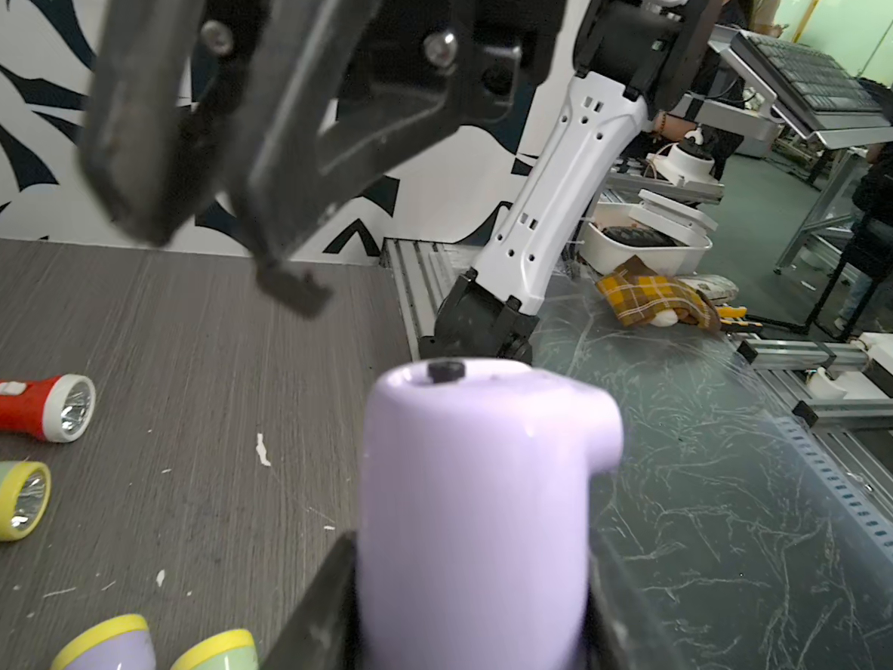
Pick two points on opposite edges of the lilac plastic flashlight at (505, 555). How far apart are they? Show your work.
Physical size ≈ 3.1 cm
Edge pixels: (359, 550), (589, 558)
Size in pixels = √((589 - 359)² + (558 - 550)²) = 230 px
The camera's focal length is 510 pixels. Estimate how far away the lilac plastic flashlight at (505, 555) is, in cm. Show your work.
Depth = focal length × physical size / size in pixels = 510 × 3.1 / 230 = 6.9 cm
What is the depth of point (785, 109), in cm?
54.8
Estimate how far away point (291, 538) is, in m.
0.39
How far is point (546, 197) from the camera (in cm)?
41.6
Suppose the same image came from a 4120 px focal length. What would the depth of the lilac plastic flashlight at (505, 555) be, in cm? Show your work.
Depth = focal length × physical size / size in pixels = 4120 × 3.1 / 230 = 55.5 cm
